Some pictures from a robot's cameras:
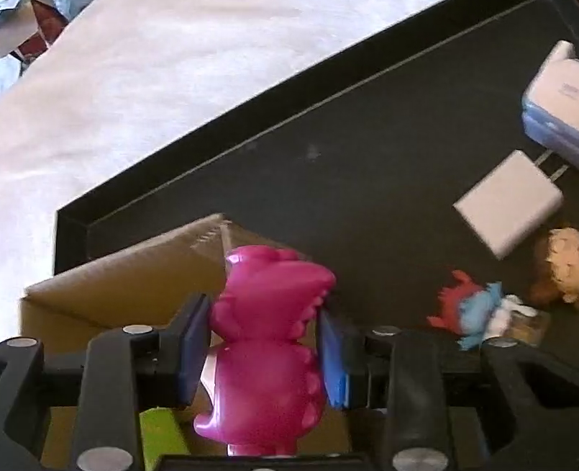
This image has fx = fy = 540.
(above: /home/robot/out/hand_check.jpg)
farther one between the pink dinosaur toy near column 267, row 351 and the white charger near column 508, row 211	The white charger.
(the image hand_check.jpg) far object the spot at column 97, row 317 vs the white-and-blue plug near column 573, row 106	The spot at column 97, row 317.
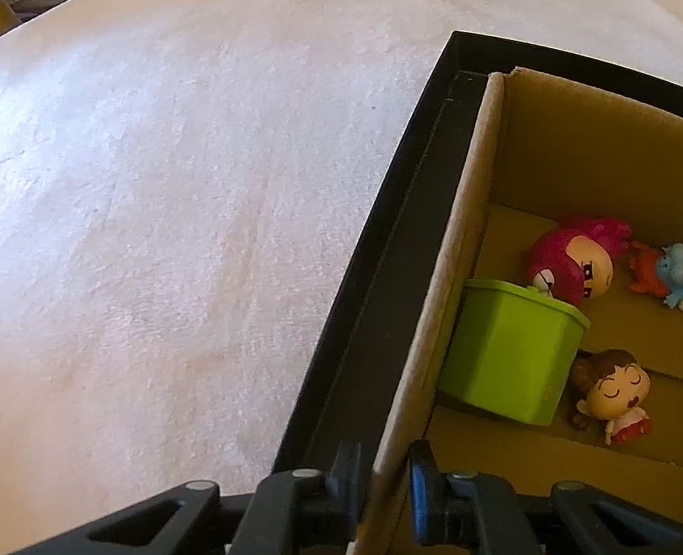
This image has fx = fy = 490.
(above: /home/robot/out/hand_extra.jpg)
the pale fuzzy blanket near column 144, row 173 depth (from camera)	312 mm.
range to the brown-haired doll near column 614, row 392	168 mm.
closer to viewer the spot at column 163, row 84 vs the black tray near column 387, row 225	The black tray near column 387, row 225.
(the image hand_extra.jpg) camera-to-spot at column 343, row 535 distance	91 mm.
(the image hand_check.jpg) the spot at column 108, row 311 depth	309 mm.
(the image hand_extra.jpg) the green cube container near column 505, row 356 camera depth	163 mm.
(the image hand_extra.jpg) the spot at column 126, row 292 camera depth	272 mm.
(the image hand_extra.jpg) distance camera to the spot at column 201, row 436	225 mm.
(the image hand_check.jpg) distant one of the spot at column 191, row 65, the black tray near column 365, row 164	The spot at column 191, row 65.
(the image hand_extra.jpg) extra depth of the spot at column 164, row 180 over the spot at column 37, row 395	48 mm.
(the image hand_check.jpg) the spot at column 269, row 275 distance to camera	125 mm.
